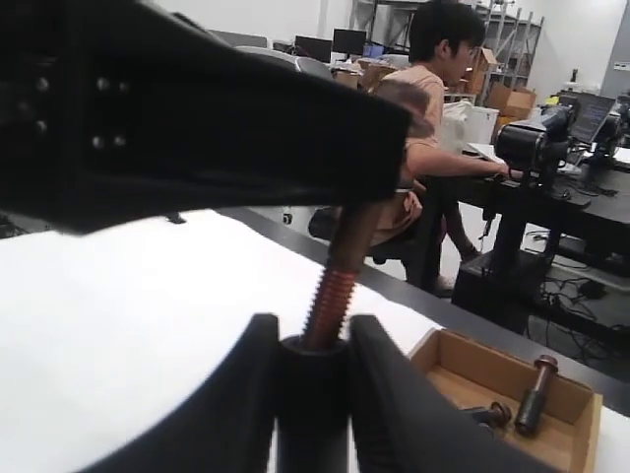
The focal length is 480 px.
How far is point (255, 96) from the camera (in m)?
0.094
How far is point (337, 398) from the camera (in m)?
0.107
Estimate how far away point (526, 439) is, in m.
0.423
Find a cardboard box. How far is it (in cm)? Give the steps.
Pixel: (517, 102)
Edge pixels: (508, 115), (513, 91)
Apparent span = √((513 - 508)² + (115 - 91)²) = 25 px
Real span ≈ 25.7 cm
Depth = focal length × real span / apparent span = 480 × 25.7 / 25 = 493.4 cm
